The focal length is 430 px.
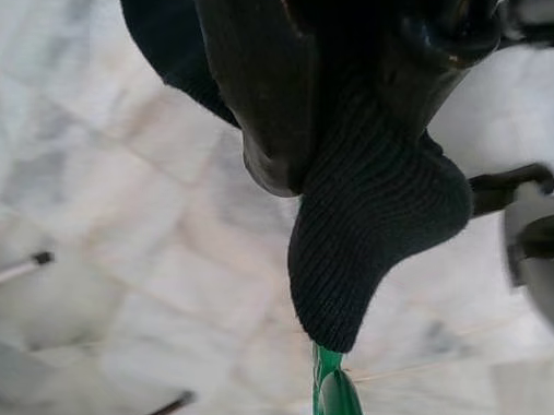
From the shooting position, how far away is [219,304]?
0.91 metres

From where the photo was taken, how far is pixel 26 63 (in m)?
0.87

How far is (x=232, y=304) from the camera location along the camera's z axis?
2.972 feet

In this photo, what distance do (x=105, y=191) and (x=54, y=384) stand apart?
51.7cm

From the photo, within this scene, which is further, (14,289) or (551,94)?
(14,289)

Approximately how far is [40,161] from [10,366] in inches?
20.60

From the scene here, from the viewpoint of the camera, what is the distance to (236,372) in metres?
0.95

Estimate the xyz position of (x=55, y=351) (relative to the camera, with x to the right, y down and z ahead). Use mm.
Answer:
(-516, 335, 1021)

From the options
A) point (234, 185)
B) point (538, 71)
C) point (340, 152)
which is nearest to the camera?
point (340, 152)

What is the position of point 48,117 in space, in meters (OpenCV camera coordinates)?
(-0.453, -0.179, 0.884)

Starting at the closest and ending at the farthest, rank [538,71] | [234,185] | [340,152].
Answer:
[340,152] → [538,71] → [234,185]

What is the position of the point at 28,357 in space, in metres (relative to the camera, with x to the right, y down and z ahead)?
(-0.586, 0.356, 1.040)

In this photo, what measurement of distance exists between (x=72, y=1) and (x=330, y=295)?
0.92 metres

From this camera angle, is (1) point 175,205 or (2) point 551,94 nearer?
(2) point 551,94

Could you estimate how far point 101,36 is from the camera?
81.5 centimetres

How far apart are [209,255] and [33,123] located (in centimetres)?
44.0

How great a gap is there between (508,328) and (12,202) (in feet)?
3.42

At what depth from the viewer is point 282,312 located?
887mm

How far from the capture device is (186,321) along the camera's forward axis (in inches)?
36.90

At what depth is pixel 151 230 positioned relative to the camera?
89.9 cm

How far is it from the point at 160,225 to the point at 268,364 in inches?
14.66

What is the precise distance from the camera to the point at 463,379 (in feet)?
2.78

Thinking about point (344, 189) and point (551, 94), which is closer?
point (344, 189)
